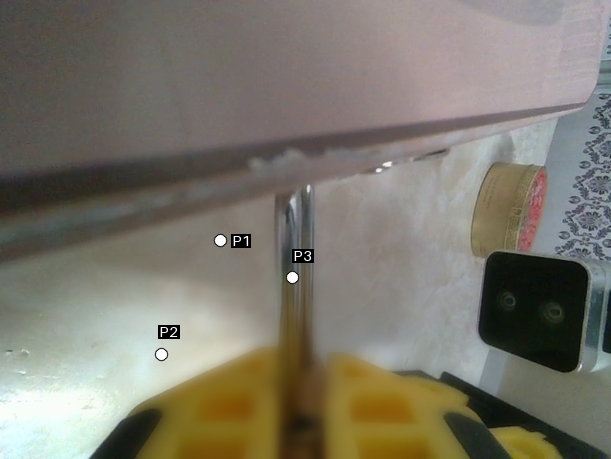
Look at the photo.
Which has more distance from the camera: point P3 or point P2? point P2
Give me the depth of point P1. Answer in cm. 13
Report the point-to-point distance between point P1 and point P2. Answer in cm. 4
